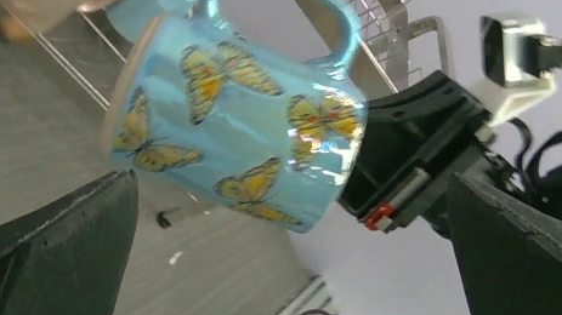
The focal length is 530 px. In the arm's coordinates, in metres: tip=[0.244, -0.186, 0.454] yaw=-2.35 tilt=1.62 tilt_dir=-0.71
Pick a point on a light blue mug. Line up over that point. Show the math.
Light blue mug: pixel (233, 120)
Spot straight below the gripper: below the picture
Error right in the picture ≈ 0.031 m
Error up in the picture ≈ 0.083 m
Picture right, in the arm's axes = (cos(yaw), sin(yaw)) = (cos(-2.35), sin(-2.35)) = (-0.703, -0.711)
Picture up, in the arm's axes = (-sin(yaw), cos(yaw)) = (0.711, -0.703)
Move = error right · picture right + error up · picture up = 0.031 · (-0.703, -0.711) + 0.083 · (0.711, -0.703) = (0.037, -0.080) m
New position = tip + move = (0.244, -0.186) + (0.037, -0.080) = (0.281, -0.266) m
Distance to move = √(0.037² + (-0.080)²) = 0.088 m
Already lined up (within 0.02 m)? 0.088 ≥ 0.02, so no
